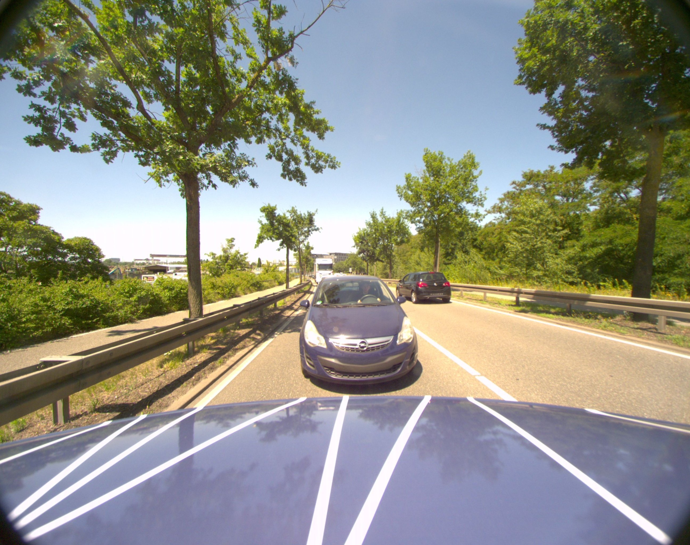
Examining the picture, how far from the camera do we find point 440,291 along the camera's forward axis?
9626 millimetres

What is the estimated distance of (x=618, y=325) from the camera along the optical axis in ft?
19.7

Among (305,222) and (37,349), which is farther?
(305,222)

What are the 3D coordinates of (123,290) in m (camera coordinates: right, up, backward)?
(-7.01, -0.49, -7.64)

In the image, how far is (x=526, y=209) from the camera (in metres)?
18.1

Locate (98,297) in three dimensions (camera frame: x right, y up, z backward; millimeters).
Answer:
(-8162, -726, -7964)

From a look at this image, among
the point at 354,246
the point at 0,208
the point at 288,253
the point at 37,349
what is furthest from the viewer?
the point at 354,246

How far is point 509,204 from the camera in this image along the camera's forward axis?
77.1 feet

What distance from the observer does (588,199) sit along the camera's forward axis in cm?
2350

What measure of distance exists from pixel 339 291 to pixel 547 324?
6209 millimetres

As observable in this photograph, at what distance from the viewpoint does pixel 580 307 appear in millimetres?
6330

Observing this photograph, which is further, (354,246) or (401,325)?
(354,246)

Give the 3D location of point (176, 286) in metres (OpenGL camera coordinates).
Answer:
(-6.77, -0.44, -9.65)

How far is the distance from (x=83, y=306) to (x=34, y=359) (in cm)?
194

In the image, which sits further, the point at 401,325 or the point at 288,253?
the point at 288,253

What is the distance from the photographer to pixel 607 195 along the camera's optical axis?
18724 millimetres

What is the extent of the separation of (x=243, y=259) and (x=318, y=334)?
75.9ft

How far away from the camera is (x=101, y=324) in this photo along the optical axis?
6372 millimetres

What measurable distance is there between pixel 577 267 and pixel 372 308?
77.4ft

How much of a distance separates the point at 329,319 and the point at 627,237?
21.3m

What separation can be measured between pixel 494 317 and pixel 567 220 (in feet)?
68.1

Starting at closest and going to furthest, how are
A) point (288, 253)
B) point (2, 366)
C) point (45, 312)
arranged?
point (2, 366) → point (45, 312) → point (288, 253)

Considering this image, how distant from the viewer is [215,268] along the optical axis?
22179mm
